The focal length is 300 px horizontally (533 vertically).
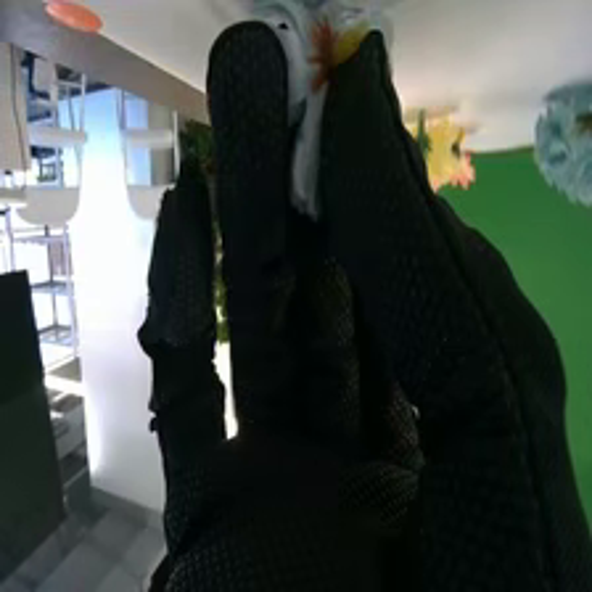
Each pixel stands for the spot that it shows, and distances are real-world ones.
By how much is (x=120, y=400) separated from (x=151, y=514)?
0.73 metres

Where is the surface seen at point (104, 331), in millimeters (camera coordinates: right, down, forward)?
(-1959, 215, 2986)

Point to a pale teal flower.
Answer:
(572, 144)

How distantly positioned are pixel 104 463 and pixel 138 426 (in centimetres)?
53.5

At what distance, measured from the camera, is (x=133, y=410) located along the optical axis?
3007 millimetres

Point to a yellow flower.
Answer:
[442,144]

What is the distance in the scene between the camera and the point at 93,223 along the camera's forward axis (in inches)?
113.03

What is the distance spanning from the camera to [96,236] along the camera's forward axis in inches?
113.39

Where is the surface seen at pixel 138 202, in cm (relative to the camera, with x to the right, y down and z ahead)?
(-144.9, -46.7, 268.9)

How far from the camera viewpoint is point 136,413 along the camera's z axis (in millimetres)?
3004

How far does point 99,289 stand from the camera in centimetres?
294.2

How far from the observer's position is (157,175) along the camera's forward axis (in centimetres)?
264.4

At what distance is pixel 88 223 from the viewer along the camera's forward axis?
9.459ft

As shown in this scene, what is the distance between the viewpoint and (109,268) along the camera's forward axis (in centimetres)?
289.2

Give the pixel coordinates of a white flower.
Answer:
(310,125)
